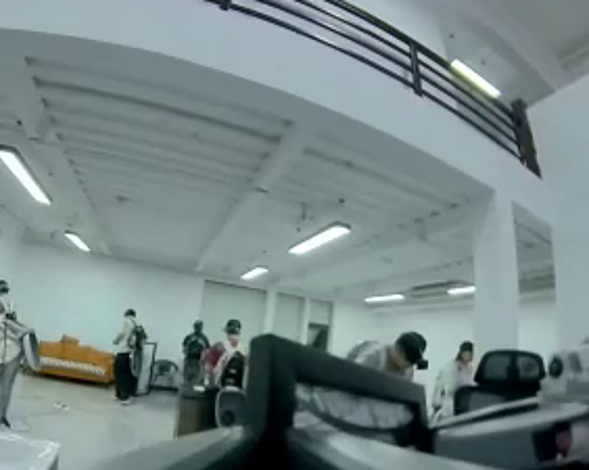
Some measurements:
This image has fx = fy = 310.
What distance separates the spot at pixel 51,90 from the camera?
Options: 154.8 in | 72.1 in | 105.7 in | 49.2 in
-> 72.1 in
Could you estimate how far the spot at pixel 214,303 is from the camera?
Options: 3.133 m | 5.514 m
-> 5.514 m
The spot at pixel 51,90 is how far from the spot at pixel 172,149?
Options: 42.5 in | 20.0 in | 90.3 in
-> 42.5 in
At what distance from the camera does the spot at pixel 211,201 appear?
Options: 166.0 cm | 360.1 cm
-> 360.1 cm
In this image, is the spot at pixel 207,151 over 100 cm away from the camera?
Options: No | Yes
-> Yes
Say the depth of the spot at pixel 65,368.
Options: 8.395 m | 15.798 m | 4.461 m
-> 4.461 m
